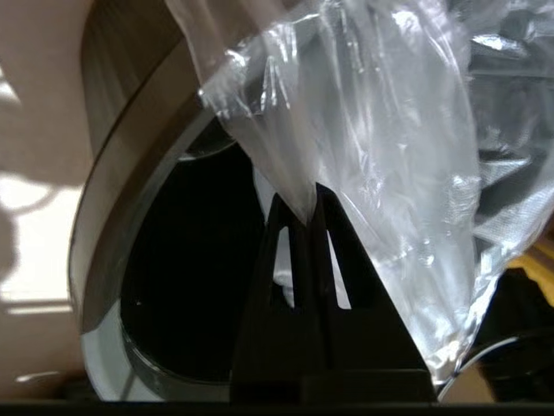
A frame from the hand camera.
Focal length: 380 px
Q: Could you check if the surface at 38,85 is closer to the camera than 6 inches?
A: No
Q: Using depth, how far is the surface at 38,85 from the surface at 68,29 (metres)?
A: 0.055 metres
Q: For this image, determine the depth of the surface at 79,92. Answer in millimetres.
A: 334 millimetres
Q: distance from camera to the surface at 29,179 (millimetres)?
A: 354 millimetres
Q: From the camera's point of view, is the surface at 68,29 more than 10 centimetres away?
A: Yes
